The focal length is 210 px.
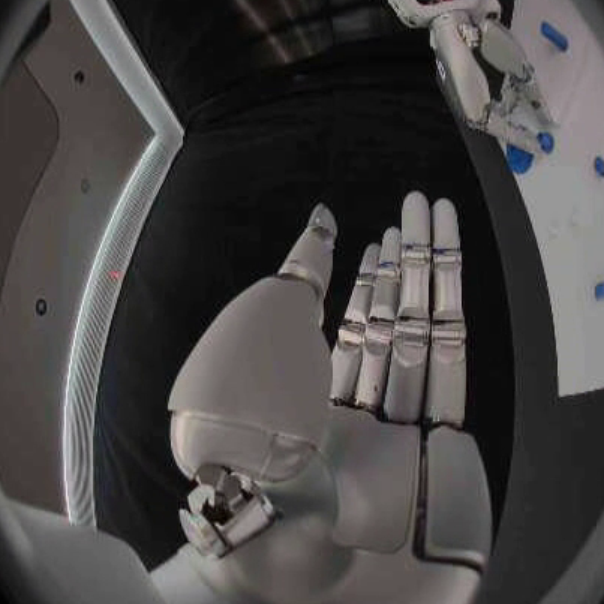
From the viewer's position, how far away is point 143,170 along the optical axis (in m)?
1.003

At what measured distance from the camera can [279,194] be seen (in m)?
0.757

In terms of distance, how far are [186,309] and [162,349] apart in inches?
8.67

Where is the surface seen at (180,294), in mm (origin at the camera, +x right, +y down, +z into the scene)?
(-561, -22, 850)

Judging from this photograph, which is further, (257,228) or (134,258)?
(134,258)

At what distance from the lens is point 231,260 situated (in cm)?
77.2

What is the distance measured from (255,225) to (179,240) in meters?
0.484

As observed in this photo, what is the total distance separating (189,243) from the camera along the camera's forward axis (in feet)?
2.923

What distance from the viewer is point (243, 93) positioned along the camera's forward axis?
3.168ft

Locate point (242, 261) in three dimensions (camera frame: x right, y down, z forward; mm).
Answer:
(-229, -122, 752)

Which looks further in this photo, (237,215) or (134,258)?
(134,258)

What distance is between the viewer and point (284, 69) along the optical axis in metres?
0.853

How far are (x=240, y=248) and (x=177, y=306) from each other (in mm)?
390

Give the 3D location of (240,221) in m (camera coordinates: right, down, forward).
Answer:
(-0.257, -0.266, 0.797)

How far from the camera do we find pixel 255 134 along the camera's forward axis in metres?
0.895

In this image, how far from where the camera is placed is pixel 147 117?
0.871m

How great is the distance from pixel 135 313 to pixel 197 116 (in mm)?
1099

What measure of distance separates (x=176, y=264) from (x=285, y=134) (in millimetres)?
734

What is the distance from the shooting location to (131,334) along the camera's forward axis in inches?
37.24

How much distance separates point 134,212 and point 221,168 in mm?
720
